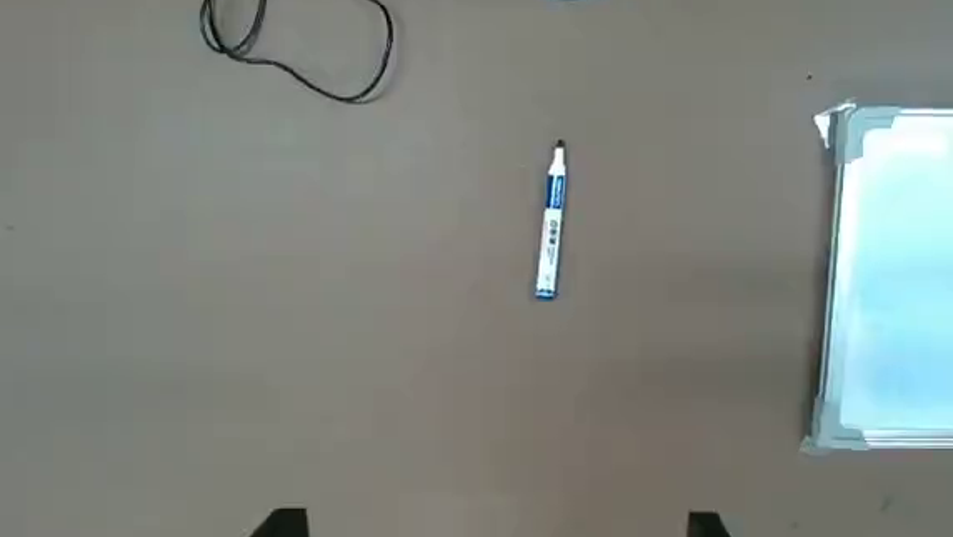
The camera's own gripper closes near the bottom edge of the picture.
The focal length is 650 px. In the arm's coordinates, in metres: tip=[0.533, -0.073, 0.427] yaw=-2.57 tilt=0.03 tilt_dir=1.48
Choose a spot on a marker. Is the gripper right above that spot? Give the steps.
Marker: at (557, 172)
Going straight down, the gripper lands at: (542, 298)
Error right in the picture ≈ 0.013 m
Error up in the picture ≈ 0.108 m
Picture right, in the arm's axes = (cos(yaw), sin(yaw)) = (cos(-2.57), sin(-2.57)) = (-0.841, -0.541)
Picture up, in the arm's axes = (-sin(yaw), cos(yaw)) = (0.541, -0.841)
Move = error right * picture right + error up * picture up = 0.013 * (-0.841, -0.541) + 0.108 * (0.541, -0.841) = (0.047, -0.098) m
Goal = tip + move = (0.533, -0.073) + (0.047, -0.098) = (0.580, -0.171) m
Distance to move = sqrt(0.047^2 + (-0.098)^2) = 0.109 m
Lined up (within 0.02 m)? 0.109 >= 0.02, so no
